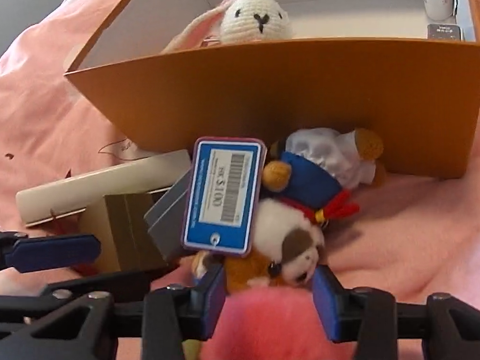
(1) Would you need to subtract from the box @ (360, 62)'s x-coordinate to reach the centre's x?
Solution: Yes
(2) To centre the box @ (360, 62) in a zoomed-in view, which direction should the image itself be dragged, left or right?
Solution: Left
